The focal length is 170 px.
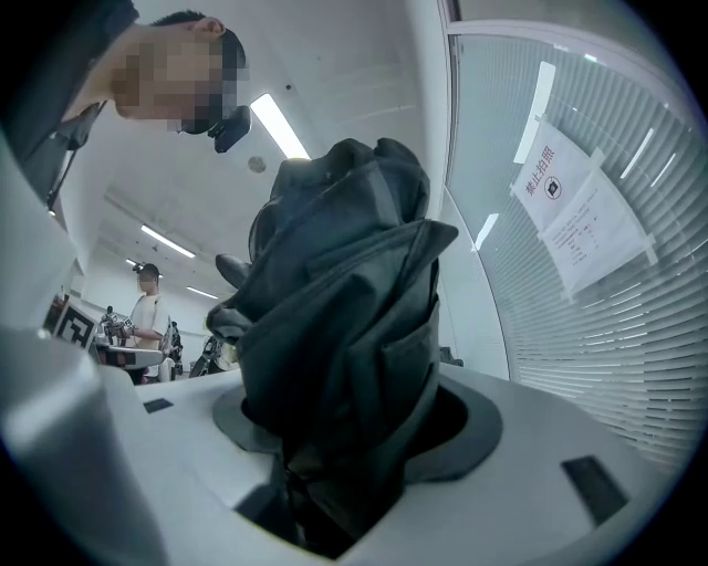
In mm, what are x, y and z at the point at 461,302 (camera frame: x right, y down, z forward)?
(988, 209, 1394)

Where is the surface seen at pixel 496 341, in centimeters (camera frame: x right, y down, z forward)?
(85.8, 37.4, 80.8)

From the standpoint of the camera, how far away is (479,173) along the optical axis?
0.679m

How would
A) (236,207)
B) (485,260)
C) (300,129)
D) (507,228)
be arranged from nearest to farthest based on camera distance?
(507,228) < (485,260) < (300,129) < (236,207)

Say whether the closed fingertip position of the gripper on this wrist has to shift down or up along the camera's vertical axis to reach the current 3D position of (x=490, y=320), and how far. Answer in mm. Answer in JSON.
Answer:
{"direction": "down", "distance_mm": 202}

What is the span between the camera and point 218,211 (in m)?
2.597

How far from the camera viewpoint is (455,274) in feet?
4.859

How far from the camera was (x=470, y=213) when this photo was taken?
2.998ft

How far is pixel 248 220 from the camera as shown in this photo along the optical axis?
9.754ft

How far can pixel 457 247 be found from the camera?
1294 millimetres

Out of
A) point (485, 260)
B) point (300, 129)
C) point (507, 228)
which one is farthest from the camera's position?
point (300, 129)

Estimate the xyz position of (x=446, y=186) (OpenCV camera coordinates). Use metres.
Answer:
(0.736, -0.759, 1.152)

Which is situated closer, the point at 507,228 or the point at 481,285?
the point at 507,228

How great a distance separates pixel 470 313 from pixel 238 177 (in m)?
3.518

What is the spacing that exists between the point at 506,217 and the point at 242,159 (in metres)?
3.039

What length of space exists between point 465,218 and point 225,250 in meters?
4.974

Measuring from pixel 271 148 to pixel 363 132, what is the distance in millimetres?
1256

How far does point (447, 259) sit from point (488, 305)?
0.851 meters

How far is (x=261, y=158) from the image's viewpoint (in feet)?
4.098

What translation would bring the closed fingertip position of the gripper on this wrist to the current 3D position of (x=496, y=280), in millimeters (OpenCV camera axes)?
(784, -51, 657)

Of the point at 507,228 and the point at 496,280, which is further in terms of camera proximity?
the point at 496,280

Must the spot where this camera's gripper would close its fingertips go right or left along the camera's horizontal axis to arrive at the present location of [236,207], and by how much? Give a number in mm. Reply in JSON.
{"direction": "left", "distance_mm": 2239}

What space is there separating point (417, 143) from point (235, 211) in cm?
327.7

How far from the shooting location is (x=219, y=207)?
8.236 feet

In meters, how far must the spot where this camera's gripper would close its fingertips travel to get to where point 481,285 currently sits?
1.197

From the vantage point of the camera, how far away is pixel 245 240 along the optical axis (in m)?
3.510

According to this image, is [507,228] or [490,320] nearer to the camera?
[507,228]
